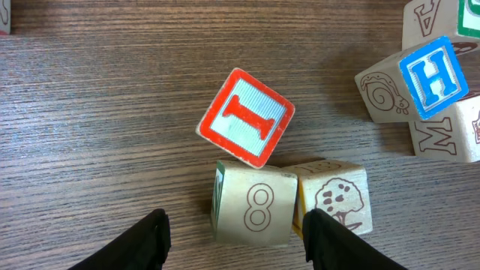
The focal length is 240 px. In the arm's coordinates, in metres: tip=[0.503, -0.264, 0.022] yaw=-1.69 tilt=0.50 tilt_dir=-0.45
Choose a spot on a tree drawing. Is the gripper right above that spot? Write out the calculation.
Tree drawing: pixel (339, 199)
Where the gripper would land: (238, 221)
Gap right in the image ≈ 0.043 m
Gap up in the image ≈ 0.007 m
Image right, in the arm's axes = (cos(yaw), sin(yaw)) = (cos(-1.69), sin(-1.69)) = (-0.119, -0.993)
Image up, in the arm's axes = (-sin(yaw), cos(yaw)) = (0.993, -0.119)
Move = gap right · image right + gap up · image up = 0.043 · (-0.119, -0.993) + 0.007 · (0.993, -0.119) = (0.002, -0.044) m
Target = tip + move = (0.503, -0.264) + (0.002, -0.044) = (0.505, -0.308) m
Distance to move = √(0.002² + (-0.044)²) = 0.044 m
Lined up (within 0.02 m)? 0.044 ≥ 0.02, so no
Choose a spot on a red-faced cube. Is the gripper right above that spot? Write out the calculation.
Red-faced cube: pixel (245, 120)
Where the gripper would land: (238, 221)
Gap right in the image ≈ 0.002 m
Gap up in the image ≈ 0.040 m
Image right, in the arm's axes = (cos(yaw), sin(yaw)) = (cos(-1.69), sin(-1.69)) = (-0.119, -0.993)
Image up, in the arm's axes = (-sin(yaw), cos(yaw)) = (0.993, -0.119)
Move = gap right · image right + gap up · image up = 0.002 · (-0.119, -0.993) + 0.040 · (0.993, -0.119) = (0.039, -0.007) m
Target = tip + move = (0.503, -0.264) + (0.039, -0.007) = (0.542, -0.271) m
Distance to move = √(0.039² + (-0.007)²) = 0.040 m
Lined up (within 0.02 m)? 0.040 ≥ 0.02, so no
